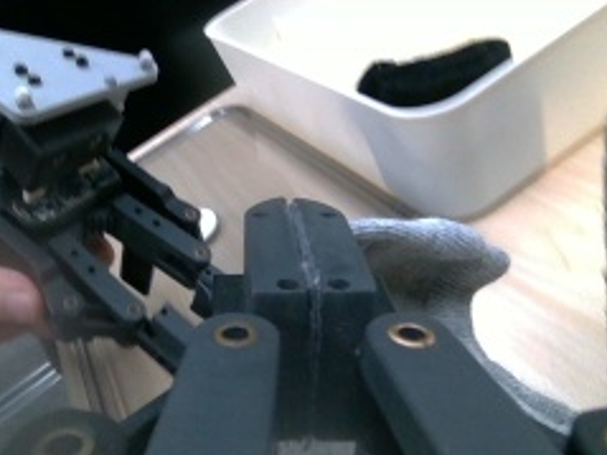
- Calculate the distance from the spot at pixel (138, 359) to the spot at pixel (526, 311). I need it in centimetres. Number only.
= 19.9
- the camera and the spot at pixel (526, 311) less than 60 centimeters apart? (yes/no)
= Yes
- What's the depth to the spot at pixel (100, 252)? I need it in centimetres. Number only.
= 24.8
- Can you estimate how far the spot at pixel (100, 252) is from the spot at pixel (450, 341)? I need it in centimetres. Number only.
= 21.0
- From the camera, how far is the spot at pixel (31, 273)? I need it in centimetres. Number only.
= 19.6
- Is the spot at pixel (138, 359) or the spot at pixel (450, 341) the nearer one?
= spot at pixel (450, 341)
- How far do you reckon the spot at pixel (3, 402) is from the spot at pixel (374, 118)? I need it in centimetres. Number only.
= 133.2
